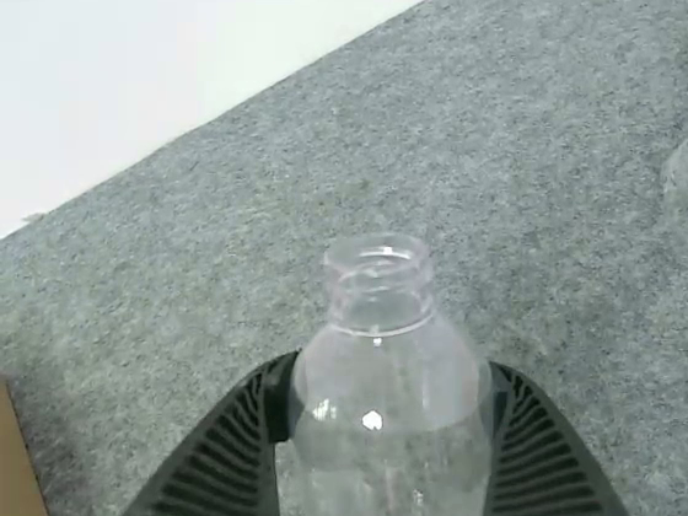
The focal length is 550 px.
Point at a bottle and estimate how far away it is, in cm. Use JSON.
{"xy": [391, 391], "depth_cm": 11.2}
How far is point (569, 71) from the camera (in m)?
0.350
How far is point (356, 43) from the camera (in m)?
0.422
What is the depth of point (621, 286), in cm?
26.1
